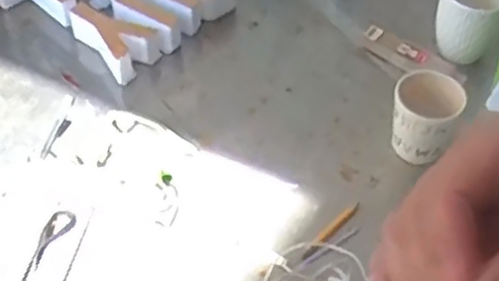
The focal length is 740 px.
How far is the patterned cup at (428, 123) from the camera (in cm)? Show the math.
Edge pixels: (426, 69), (426, 165)
Actual span ≈ 10.4 cm
Span in the image = 165 - 69 = 96 px
Distance from the camera = focal length · actual span / span in the image = 740 · 10.4 / 96 = 80.2 cm
